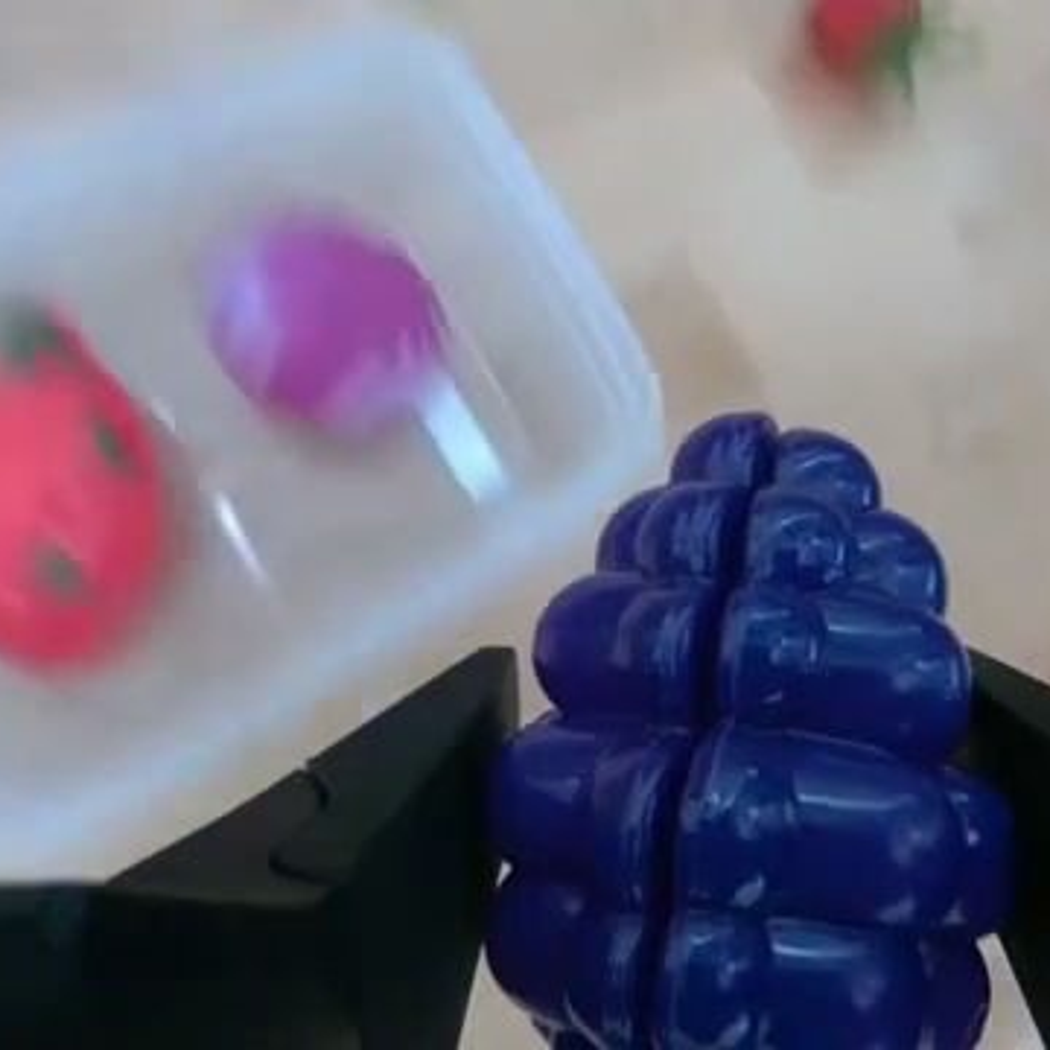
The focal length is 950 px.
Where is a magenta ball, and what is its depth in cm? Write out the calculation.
Pixel: (328, 331)
Edge pixels: (211, 325), (444, 325)
Size in the image = 444 - 211 = 233 px
Real size ≈ 5.1 cm
Distance from the camera = focal length * real size / size in the image = 950 * 5.1 / 233 = 20.8 cm
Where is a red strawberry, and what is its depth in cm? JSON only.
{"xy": [36, 500], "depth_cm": 18.6}
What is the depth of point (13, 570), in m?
0.182
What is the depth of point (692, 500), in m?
0.089
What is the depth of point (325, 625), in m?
0.242
